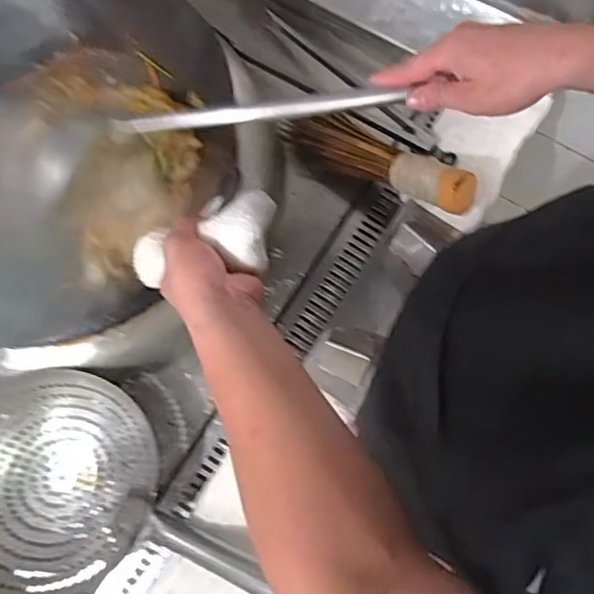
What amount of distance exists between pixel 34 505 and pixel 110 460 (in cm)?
9.0

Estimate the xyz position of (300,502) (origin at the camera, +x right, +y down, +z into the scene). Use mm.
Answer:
(7, 116, 344)

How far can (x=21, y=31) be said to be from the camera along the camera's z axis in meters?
0.700

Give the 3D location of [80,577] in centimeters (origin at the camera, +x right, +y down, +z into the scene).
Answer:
(-22.3, 29.6, 68.4)

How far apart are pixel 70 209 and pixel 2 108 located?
182 millimetres

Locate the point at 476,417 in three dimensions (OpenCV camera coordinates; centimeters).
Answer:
(9.8, 6.1, 29.5)

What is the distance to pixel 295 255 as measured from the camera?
0.782 m

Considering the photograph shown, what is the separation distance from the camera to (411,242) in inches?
24.96

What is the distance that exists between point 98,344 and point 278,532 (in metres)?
0.418

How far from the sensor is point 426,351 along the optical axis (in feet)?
1.305

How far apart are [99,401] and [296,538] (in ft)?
1.438

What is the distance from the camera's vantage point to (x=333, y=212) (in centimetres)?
81.1

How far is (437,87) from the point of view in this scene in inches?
17.47

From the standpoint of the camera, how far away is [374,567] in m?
0.316

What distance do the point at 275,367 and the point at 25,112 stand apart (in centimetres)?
50.1

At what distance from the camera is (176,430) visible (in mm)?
752

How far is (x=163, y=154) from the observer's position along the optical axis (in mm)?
642
